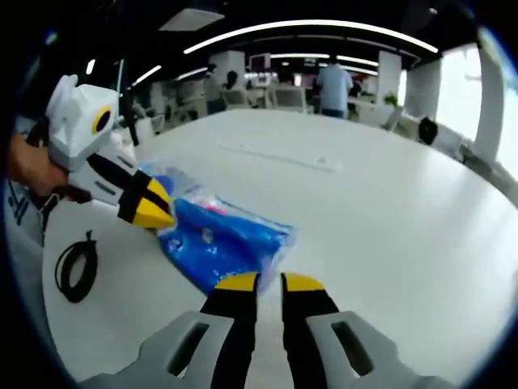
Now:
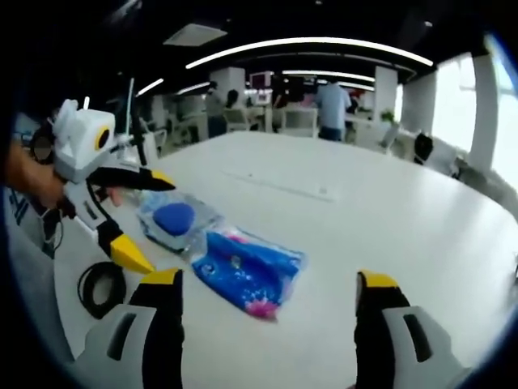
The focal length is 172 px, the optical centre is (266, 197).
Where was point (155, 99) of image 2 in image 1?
[154, 86]
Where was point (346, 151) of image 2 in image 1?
[347, 127]
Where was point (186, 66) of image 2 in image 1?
[184, 51]
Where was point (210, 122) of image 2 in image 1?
[210, 106]
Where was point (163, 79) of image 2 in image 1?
[161, 66]
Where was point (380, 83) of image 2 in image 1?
[384, 67]
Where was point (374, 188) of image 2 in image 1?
[378, 161]
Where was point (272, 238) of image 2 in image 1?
[257, 209]
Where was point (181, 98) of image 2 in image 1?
[180, 84]
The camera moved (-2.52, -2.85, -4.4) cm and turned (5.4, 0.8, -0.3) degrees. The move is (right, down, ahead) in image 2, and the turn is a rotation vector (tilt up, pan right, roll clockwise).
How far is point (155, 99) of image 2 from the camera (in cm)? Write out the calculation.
In image 1: (154, 86)
Lens distortion: too large to triangulate
Estimated depth ≈ 375.1 cm
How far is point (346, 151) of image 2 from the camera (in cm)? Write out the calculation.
In image 1: (347, 127)
Lens distortion: too large to triangulate
Estimated depth ≈ 68.0 cm
